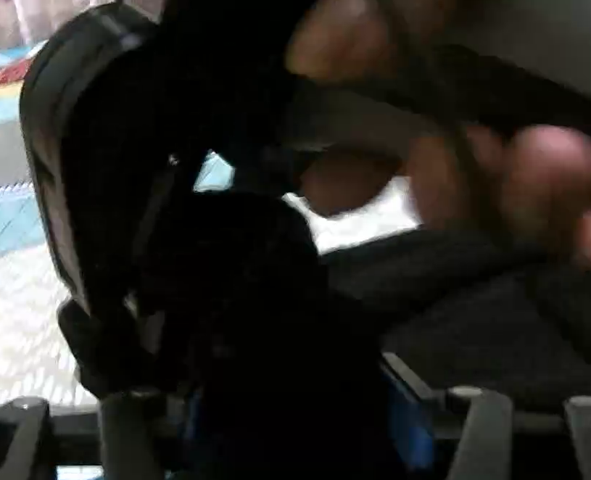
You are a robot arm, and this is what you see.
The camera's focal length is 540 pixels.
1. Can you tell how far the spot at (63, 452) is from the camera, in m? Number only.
0.086
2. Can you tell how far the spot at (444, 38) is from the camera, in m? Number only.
0.075
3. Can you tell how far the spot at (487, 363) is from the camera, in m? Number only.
0.210
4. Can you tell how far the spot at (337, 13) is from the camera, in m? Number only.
0.071
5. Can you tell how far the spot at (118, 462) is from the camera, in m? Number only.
0.074
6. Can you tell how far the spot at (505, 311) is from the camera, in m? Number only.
0.236
